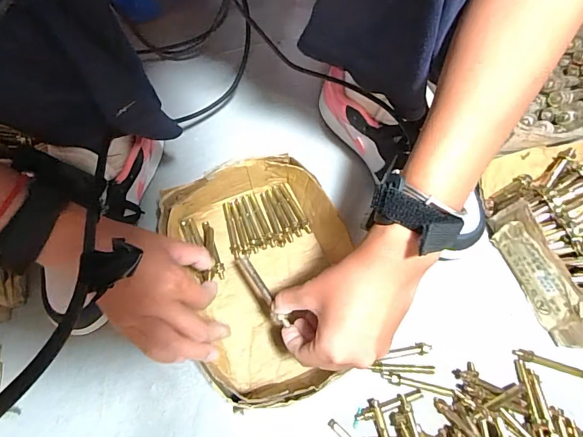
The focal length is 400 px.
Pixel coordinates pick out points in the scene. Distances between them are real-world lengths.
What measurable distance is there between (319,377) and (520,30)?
1.025 ft

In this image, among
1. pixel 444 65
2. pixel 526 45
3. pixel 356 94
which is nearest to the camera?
pixel 526 45

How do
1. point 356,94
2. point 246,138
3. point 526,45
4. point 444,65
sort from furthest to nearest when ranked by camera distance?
point 246,138, point 356,94, point 444,65, point 526,45

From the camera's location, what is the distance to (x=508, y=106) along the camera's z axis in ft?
0.83

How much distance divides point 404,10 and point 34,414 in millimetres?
480

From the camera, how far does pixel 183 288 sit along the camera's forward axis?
306mm

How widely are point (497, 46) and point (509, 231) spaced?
0.25 metres

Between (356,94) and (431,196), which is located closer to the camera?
(431,196)

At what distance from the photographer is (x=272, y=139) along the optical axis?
51.3 cm

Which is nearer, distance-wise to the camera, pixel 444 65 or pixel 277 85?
pixel 444 65

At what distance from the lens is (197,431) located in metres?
0.39

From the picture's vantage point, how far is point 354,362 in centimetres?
29.3

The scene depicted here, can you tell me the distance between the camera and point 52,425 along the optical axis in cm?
38.2

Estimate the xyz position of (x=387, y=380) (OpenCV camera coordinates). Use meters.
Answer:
(0.094, 0.162, 0.414)

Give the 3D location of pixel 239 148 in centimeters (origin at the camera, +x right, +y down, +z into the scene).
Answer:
(-6.9, -9.2, 51.0)

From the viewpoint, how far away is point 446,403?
408 millimetres

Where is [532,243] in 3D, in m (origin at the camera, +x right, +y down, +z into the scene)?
(0.232, 0.023, 0.412)

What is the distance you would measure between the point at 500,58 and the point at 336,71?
227 millimetres

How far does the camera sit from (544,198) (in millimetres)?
444

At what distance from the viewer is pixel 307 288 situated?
1.048 ft

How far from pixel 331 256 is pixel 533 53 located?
0.816ft

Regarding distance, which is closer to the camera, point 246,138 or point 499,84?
point 499,84

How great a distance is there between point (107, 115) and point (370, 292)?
23.1 centimetres
